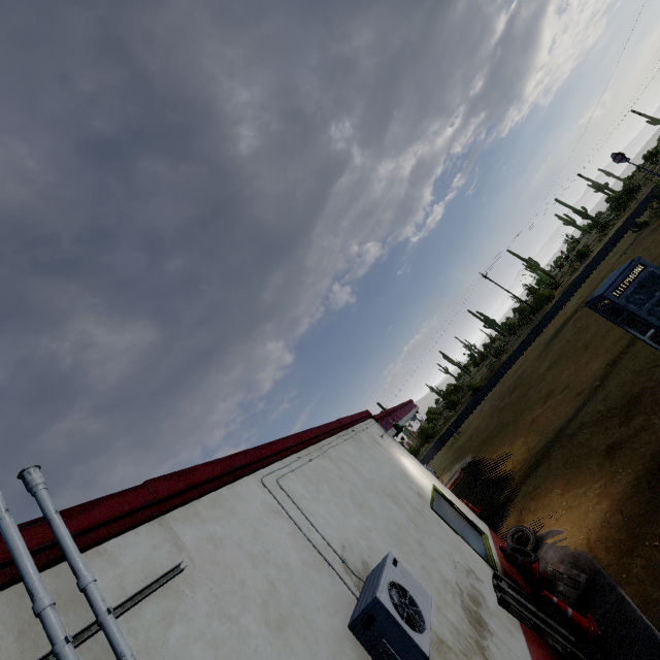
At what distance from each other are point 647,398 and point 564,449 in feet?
9.09

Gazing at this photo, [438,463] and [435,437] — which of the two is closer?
[438,463]

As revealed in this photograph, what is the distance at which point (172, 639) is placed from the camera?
1.88 m

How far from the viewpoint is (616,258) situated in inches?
940

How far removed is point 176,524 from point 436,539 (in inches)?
189

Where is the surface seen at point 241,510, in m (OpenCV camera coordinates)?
(-0.82, 1.69, 3.08)

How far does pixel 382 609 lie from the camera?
2.67 meters

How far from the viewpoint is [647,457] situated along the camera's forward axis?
681 cm

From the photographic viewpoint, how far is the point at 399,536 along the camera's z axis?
4797 mm

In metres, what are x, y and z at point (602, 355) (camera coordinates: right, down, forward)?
(10.80, 1.00, 13.06)

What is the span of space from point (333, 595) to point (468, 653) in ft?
6.53

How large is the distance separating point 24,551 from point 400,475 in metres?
6.66

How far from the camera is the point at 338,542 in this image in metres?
3.69

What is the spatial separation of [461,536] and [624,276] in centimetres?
612

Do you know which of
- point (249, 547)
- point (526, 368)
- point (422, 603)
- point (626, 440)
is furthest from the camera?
point (526, 368)

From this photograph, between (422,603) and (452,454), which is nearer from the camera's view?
(422,603)

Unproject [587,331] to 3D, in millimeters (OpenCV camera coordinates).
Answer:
(13340, 80, 17109)

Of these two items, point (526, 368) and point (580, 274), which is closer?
point (526, 368)

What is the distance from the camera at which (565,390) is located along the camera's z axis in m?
14.0

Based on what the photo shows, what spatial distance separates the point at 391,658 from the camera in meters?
2.59

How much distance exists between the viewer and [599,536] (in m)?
6.27

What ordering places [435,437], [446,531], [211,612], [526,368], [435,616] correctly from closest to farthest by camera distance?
[211,612] → [435,616] → [446,531] → [526,368] → [435,437]

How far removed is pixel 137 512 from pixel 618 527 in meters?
7.94
